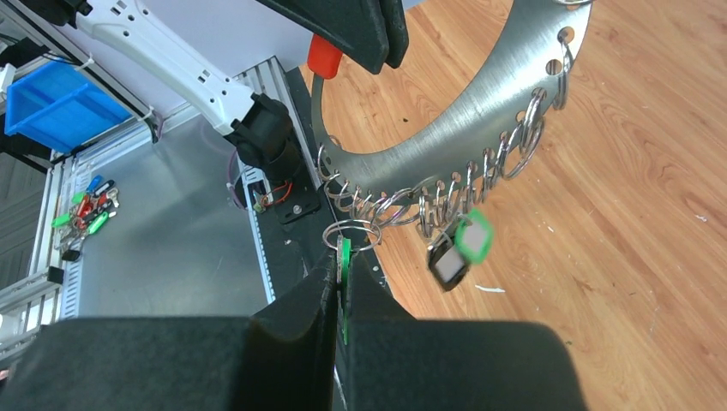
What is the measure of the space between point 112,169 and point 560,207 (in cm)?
83.5

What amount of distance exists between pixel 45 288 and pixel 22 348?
9.9 cm

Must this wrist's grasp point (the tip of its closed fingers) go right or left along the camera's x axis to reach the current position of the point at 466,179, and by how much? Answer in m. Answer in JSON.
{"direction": "right", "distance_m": 0.044}

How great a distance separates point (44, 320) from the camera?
2.051ft

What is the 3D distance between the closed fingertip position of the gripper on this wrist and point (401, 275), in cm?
34.2

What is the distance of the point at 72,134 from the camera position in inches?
32.16

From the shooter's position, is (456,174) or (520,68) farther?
(456,174)

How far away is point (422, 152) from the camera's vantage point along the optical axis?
0.136 meters

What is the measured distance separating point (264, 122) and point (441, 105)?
0.279 metres

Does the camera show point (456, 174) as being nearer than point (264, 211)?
Yes

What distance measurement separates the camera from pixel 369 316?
78 millimetres

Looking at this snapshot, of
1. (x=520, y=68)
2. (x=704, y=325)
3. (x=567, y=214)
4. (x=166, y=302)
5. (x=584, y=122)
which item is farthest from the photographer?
(x=166, y=302)

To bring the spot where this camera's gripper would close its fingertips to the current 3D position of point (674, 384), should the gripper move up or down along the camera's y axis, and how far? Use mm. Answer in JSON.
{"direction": "down", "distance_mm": 152}

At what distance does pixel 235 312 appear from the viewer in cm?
52.3

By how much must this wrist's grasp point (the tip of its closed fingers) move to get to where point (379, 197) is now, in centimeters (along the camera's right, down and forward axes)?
(1.4, -2.2, 0.4)

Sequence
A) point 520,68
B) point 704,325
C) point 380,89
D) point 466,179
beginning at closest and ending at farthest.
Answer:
point 520,68 → point 466,179 → point 704,325 → point 380,89

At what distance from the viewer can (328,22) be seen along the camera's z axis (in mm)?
143

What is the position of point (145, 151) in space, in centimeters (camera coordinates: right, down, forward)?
(-44.8, -10.8, 76.4)

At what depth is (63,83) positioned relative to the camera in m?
0.833

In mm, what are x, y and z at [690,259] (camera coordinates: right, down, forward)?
(353, 59, 390)

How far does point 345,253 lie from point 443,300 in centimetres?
34.7

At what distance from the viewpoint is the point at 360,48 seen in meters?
0.140

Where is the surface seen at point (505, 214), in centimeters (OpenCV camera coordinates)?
(18.7, 1.4, 47.3)

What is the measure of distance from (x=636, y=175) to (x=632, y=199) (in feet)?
0.118

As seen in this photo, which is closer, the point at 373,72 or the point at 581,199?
the point at 373,72

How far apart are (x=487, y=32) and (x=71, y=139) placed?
911 millimetres

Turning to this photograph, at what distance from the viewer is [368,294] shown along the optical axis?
9.2 centimetres
